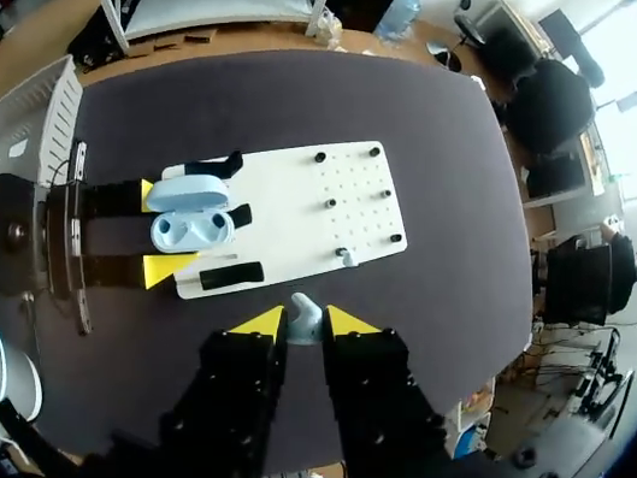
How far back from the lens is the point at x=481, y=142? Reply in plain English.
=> About 418 mm.
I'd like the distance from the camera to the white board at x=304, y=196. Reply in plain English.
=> Approximately 304 mm.
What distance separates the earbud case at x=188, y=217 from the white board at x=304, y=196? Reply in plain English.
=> My estimate is 186 mm.
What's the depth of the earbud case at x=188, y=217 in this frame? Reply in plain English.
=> Approximately 132 mm.
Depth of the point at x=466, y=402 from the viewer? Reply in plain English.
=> Maybe 1120 mm.
